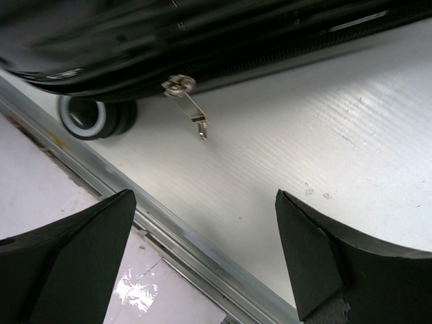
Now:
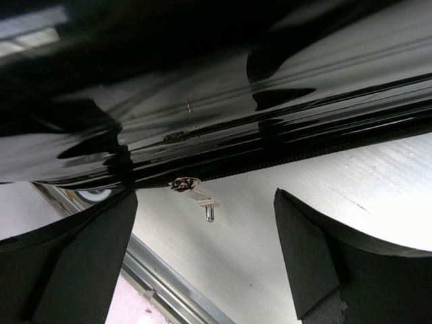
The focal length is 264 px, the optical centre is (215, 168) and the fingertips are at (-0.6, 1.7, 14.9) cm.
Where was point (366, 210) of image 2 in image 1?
[354, 144]
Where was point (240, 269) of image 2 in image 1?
[230, 204]
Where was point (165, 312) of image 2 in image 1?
[159, 249]
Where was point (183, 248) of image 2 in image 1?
[175, 187]
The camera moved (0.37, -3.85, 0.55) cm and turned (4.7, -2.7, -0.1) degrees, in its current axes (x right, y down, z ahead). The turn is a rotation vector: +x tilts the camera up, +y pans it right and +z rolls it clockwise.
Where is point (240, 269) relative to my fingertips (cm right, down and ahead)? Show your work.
Match in image 1: (230, 204)
Lens distortion: small
With the camera's turn undone = (230, 204) rotated by (-4.7, 2.7, 0.1) degrees = (243, 227)
Disparity in y = 227 - 269 = -42 px
Pixels from centre = 227 - 168 = 59 px
Depth = (focal length * move down - pixels from centre * move ahead) / disparity = (264 * (-3.85) - 59 * 0.55) / (-42) = (-1016.4 - 32.45) / (-42) = -1048.85 / (-42) = 25.0 cm
Right of the camera = (x - centre x) * depth / focal length = (240 - 215) * 25.0 / 264 = 2.4 cm
Down from the camera = (y - centre y) * depth / focal length = (269 - 168) * 25.0 / 264 = 9.6 cm
From the fingertips = (right, down, depth) - fingertips = (2.4, 9.6, 25.0) - (-0.6, 1.7, 14.9) = (3.0, 7.9, 10.1) cm
Would closing now pinch that exact spot? no
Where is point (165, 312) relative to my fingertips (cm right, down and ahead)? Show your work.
Match in image 1: (159, 249)
Lens distortion: small
With the camera's turn undone = (159, 249) rotated by (-4.7, 2.7, 0.1) degrees = (170, 272)
Disparity in y = 272 - 312 = -40 px
Pixels from centre = 272 - 168 = 104 px
Depth = (focal length * move down - pixels from centre * move ahead) / disparity = (264 * (-3.85) - 104 * 0.55) / (-40) = (-1016.4 - 57.2) / (-40) = -1073.6 / (-40) = 26.8 cm
Right of the camera ≈ -5.1 cm
Down from the camera ≈ 14.8 cm
From the fingertips = (right, down, depth) - fingertips = (-5.1, 14.8, 26.8) - (-0.6, 1.7, 14.9) = (-4.5, 13.1, 11.9) cm
Would closing now pinch that exact spot? no
